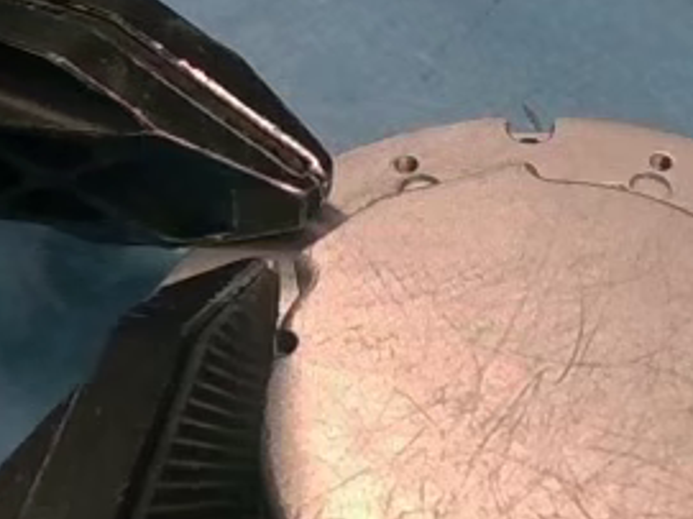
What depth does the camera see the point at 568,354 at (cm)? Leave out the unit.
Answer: 9.8
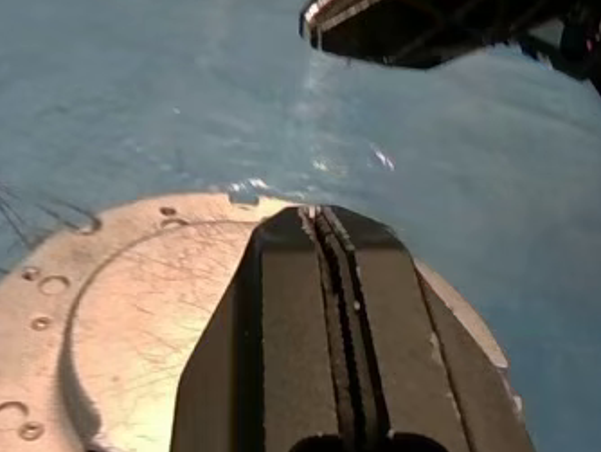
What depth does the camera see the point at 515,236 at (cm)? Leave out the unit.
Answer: 24.7
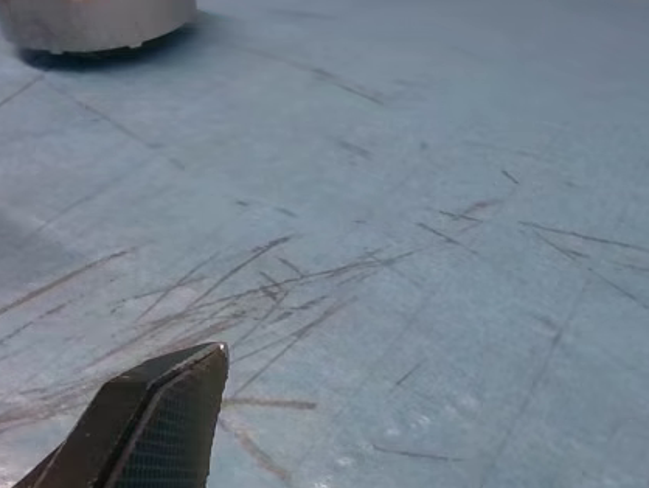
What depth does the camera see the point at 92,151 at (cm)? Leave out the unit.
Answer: 25.9
